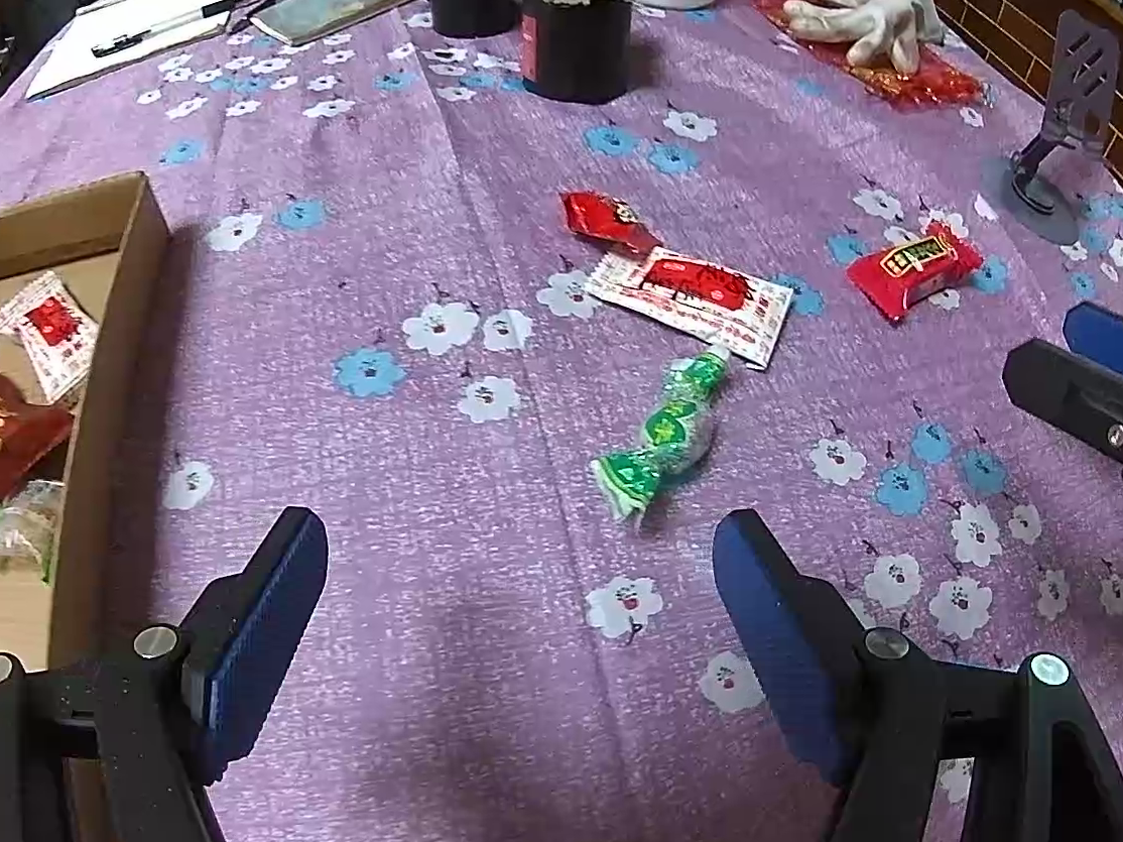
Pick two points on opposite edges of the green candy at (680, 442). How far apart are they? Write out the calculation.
True size ≈ 2.0 cm
Endpoints: (647, 416), (699, 458)
Apparent size = √((699 − 647)² + (458 − 416)²) = 67 px
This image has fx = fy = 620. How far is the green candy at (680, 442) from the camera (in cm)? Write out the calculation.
Depth = focal length × true size ÷ apparent size = 620 × 2.0 ÷ 67 = 18.5 cm
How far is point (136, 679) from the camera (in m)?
0.062
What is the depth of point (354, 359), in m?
0.212
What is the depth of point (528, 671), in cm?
15.0
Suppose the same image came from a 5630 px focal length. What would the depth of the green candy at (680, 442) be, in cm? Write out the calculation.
Depth = focal length × true size ÷ apparent size = 5630 × 2.0 ÷ 67 = 168.1 cm
